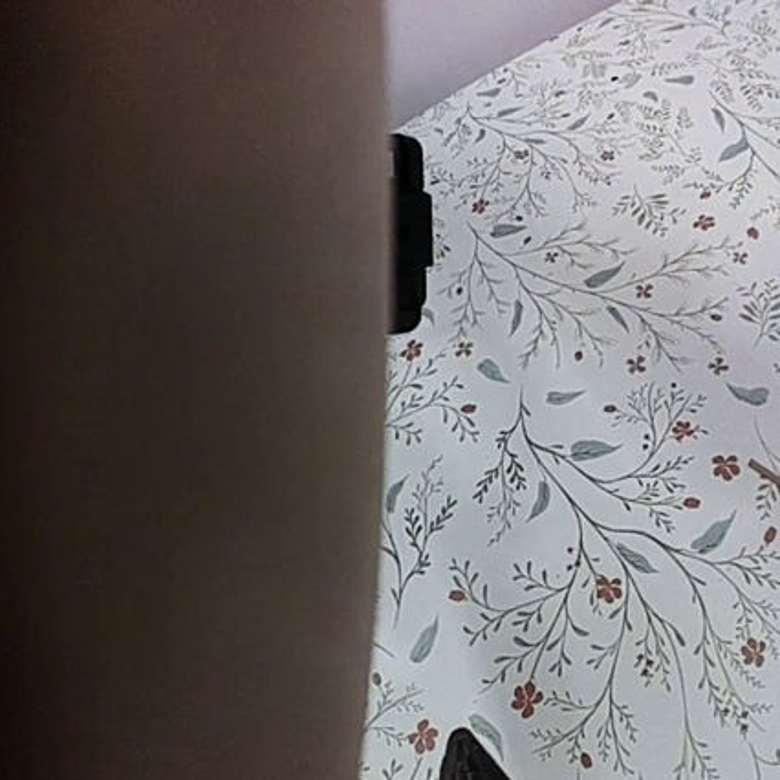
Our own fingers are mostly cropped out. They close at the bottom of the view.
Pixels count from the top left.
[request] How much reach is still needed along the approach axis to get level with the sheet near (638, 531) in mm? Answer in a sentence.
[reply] The remaining forward travel before the fingers are even with the sheet is 197 millimetres.
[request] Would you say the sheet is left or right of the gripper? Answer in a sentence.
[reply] In this image, the sheet sits on the gripper's right.
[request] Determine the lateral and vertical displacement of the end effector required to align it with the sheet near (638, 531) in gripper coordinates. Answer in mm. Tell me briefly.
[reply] Move 178 millimetres right and 91 millimetres down.
